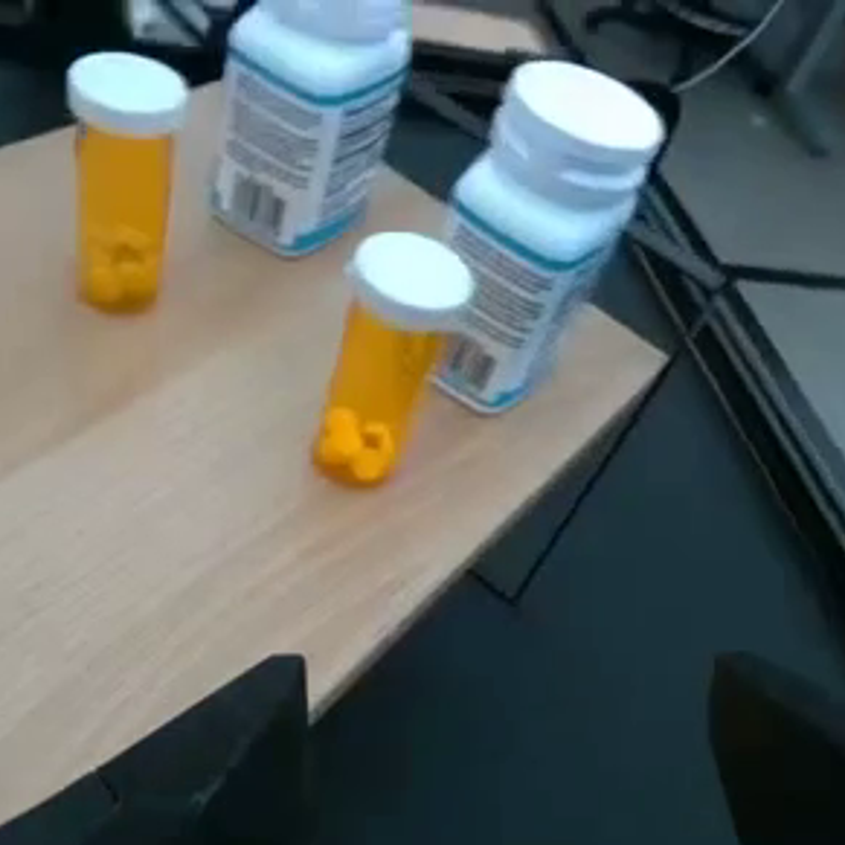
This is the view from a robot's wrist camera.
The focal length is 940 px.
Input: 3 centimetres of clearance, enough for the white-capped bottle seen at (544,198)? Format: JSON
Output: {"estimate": false}
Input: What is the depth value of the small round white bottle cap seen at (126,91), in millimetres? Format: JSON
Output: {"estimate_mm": 216}
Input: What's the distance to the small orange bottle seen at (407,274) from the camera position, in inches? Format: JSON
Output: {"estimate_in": 7.9}
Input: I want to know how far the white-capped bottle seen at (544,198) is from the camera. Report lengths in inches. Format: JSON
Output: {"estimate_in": 9.0}
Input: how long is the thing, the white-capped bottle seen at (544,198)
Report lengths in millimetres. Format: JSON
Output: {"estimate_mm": 91}
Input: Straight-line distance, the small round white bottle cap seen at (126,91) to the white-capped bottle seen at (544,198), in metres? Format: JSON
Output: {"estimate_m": 0.101}
